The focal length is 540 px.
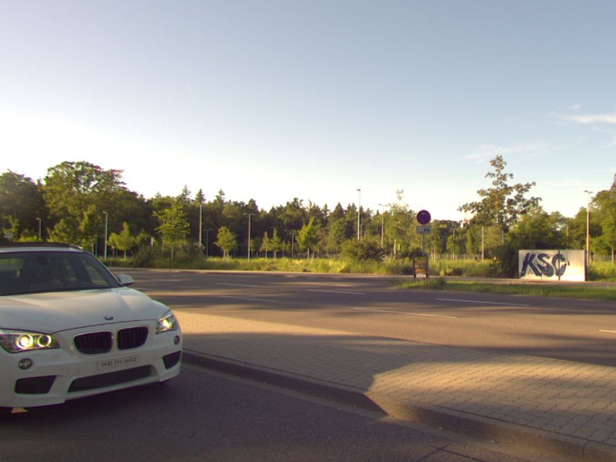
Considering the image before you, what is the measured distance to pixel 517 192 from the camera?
27.9m

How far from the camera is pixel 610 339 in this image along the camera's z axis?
7867 millimetres

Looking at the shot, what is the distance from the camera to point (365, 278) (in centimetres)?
2865

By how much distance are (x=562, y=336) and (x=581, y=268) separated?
16.8 m

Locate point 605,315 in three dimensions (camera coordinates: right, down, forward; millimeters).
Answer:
(6573, 1804, 11183)

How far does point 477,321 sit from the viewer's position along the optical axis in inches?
416

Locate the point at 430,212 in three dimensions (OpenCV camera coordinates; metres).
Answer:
(4.96, -0.71, 21.29)

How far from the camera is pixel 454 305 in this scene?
13989 mm

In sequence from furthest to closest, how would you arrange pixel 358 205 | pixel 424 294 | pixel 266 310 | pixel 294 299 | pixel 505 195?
pixel 358 205
pixel 505 195
pixel 424 294
pixel 294 299
pixel 266 310

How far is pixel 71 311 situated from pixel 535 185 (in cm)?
2615

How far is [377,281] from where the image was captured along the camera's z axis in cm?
2572

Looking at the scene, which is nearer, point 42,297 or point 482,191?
point 42,297

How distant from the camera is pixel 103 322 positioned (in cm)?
573

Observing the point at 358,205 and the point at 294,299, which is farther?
the point at 358,205

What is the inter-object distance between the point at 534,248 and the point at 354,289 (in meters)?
10.6

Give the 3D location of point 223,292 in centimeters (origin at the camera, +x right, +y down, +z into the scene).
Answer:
(-295, 216, 1989)

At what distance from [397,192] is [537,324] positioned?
152 ft

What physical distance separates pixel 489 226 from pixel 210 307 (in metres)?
18.2

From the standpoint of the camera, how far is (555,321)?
10.3 metres

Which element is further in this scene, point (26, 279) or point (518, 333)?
point (518, 333)

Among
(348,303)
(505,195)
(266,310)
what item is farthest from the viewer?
(505,195)

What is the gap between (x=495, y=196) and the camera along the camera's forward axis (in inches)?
1065

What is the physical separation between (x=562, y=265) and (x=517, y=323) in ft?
51.4
